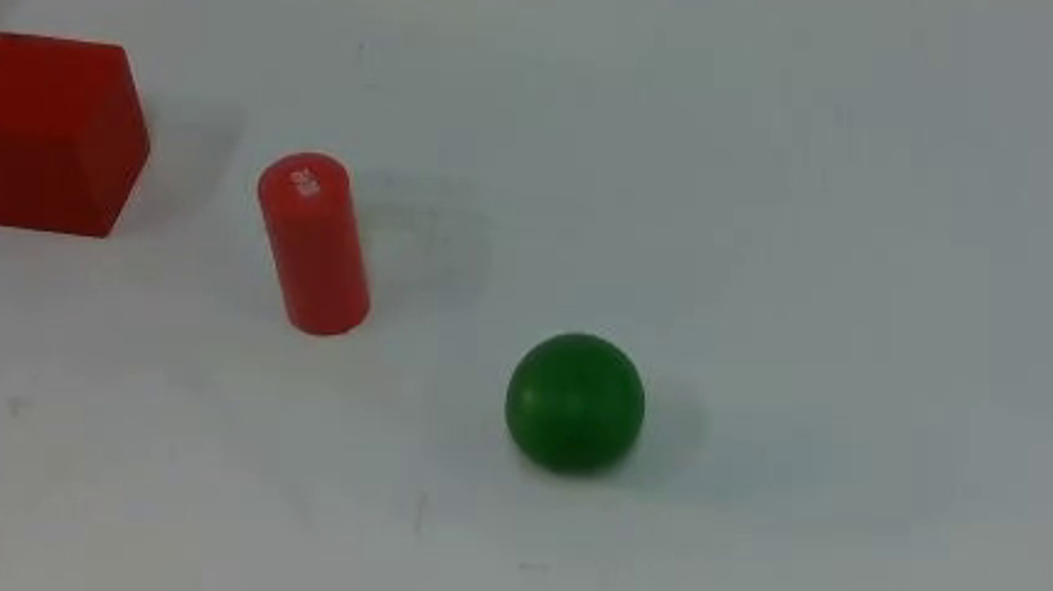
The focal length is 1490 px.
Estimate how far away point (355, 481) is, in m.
0.471
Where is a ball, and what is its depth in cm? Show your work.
Location: (574, 402)
Edges: (575, 333), (575, 474)
Span in the image = 474 − 333 = 141 px
True span ≈ 4.3 cm
Depth = focal length × true span ÷ span in the image = 1490 × 4.3 ÷ 141 = 45.4 cm
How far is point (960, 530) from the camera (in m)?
0.461
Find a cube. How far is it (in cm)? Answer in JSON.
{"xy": [43, 136], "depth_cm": 50.4}
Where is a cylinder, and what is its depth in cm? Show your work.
Location: (313, 245)
Edges: (271, 255), (362, 232)
Span in the image = √((362 − 271)² + (255 − 232)²) = 94 px
True span ≈ 3.0 cm
Depth = focal length × true span ÷ span in the image = 1490 × 3.0 ÷ 94 = 47.6 cm
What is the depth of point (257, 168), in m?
0.564
